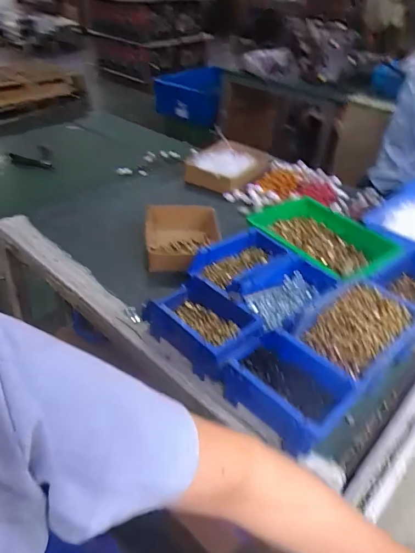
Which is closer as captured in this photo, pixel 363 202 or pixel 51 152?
pixel 363 202

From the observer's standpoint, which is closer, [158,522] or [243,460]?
[243,460]

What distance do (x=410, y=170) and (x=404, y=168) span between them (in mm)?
17

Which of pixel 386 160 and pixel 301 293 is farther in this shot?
pixel 386 160

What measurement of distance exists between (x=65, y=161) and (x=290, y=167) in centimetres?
80.8

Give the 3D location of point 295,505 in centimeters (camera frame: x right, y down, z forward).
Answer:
(7.3, 19.1, 34.2)

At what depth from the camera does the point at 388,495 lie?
1.589ft

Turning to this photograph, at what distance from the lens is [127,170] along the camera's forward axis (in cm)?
126.8

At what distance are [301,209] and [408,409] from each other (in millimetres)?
440

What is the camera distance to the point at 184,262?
2.459 feet

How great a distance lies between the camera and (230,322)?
0.601 m

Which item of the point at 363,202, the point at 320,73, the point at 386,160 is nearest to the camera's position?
the point at 363,202

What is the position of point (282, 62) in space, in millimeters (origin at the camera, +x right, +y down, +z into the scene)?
(357, -1012, 1944)

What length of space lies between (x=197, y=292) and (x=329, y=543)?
1.242ft

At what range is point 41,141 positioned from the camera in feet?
4.751

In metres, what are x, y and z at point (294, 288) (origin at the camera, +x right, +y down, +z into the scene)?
(0.147, 0.020, 0.692)

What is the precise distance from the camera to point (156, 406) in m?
0.303

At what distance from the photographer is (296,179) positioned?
105.7 centimetres

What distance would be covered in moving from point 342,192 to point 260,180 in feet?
0.682

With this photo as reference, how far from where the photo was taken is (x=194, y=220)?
2.850 ft

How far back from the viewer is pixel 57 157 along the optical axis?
1462 millimetres

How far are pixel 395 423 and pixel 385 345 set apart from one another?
0.351ft

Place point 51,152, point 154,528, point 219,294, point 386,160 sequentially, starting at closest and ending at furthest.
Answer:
point 219,294 → point 154,528 → point 386,160 → point 51,152
